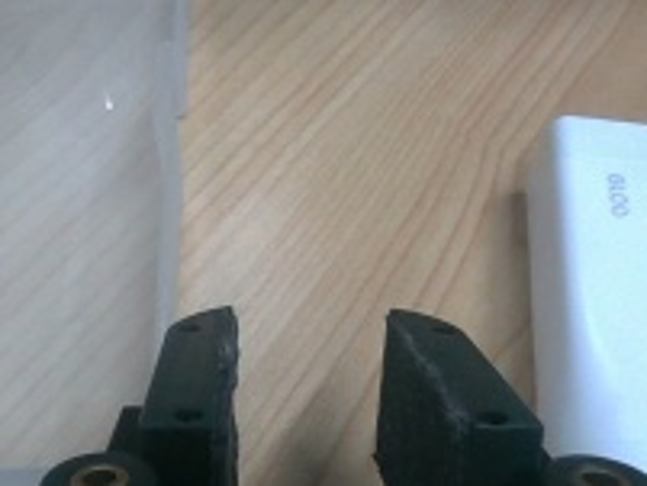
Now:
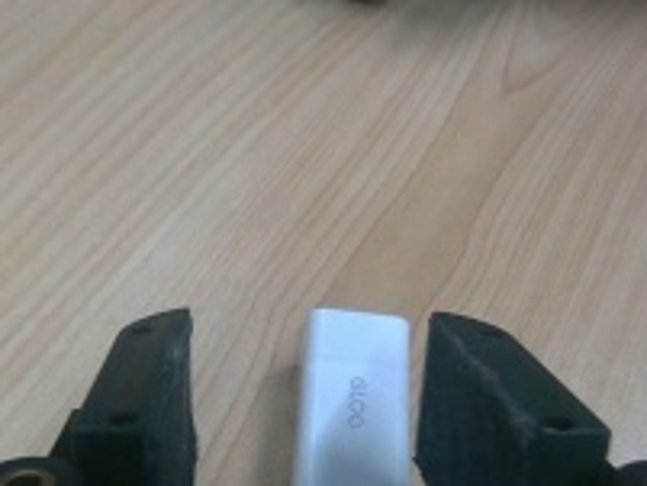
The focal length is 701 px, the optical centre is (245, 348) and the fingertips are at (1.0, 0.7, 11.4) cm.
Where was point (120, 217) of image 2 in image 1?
[323, 60]
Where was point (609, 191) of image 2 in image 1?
out of view
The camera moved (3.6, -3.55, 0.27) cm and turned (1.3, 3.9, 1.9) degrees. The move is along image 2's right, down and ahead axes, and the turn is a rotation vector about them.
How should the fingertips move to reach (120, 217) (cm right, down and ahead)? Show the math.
In image 1: (323, 60)
Lens distortion: small
Corrected for the turn = (323, 60) rotated by (-1.3, -3.9, -1.9) degrees = (265, 78)
Disparity in x = 265 - 120 = 145 px
Pixels from centre = 265 - 245 = 20 px
Depth = (focal length * move right - pixels from centre * move ahead) / disparity = (701 * 3.6 - 20 * 0.27) / 145 = (2523.6 - 5.4) / 145 = 2518.2 / 145 = 17.4 cm
Right of the camera = (x - centre x) * depth / focal length = (120 - 245) * 17.4 / 701 = -3.1 cm
Down from the camera = (y - centre y) * depth / focal length = (217 - 348) * 17.4 / 701 = -3.3 cm
Offset = (right, down, depth) - fingertips = (-3.1, -3.3, 17.4) - (1.0, 0.7, 11.4) = (-4.1, -4.0, 6.0) cm
Is that point where the fingertips would close? no
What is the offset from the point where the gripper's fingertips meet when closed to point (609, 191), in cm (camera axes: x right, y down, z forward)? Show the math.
In image 1: out of view, so can't triangulate
Depth: about 18.0 cm
Right of the camera = (x - centre x) * depth / focal length = (609 - 245) * 18.0 / 701 = 9.3 cm
Down from the camera = (y - centre y) * depth / focal length = (191 - 348) * 18.0 / 701 = -4.0 cm
Offset = (right, down, depth) - fingertips = (9.3, -4.0, 18.0) - (1.0, 0.7, 11.4) = (8.3, -4.7, 6.6) cm
Is that point where the fingertips would close? no
